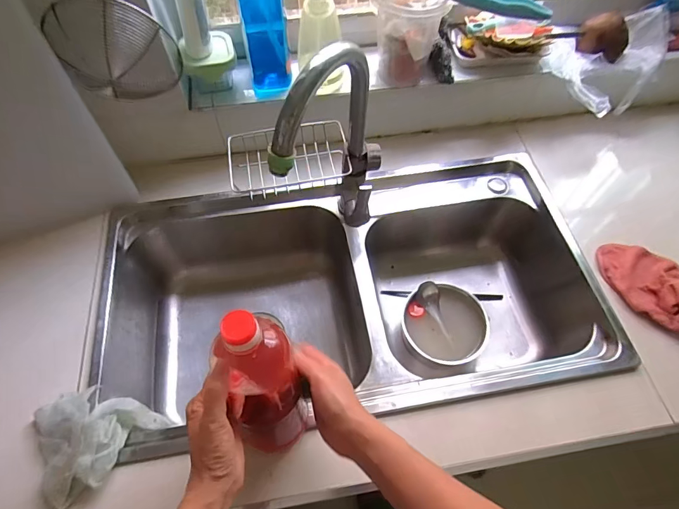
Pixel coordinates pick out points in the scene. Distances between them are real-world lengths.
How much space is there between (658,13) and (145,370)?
3.692ft

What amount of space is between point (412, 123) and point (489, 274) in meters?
0.36

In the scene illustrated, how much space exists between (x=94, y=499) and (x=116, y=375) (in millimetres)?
165

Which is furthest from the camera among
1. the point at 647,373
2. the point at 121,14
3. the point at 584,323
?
the point at 584,323

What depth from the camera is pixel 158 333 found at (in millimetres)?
781

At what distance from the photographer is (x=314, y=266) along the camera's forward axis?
2.788ft

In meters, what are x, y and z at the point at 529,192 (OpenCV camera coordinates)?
(0.356, -0.116, 0.758)

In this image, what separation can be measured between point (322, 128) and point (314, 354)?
0.37 meters

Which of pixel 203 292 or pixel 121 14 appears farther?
pixel 203 292

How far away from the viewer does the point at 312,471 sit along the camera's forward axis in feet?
1.71

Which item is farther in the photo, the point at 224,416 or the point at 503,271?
the point at 503,271

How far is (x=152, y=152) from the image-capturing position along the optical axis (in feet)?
2.37

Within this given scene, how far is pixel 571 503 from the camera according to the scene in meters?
1.60

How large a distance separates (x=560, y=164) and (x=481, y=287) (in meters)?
0.30

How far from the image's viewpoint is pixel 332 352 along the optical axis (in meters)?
0.80

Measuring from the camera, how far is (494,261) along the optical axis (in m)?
0.84

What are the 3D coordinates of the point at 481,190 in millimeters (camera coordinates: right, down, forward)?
(278, -124, 791)

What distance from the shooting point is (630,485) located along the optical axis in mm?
1468

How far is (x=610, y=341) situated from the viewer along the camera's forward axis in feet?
2.02

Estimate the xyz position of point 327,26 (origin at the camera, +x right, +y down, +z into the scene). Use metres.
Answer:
(-0.019, -0.369, 0.653)

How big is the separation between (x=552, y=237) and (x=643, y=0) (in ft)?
1.69

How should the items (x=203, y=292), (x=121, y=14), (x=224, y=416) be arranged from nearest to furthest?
(x=224, y=416) → (x=121, y=14) → (x=203, y=292)
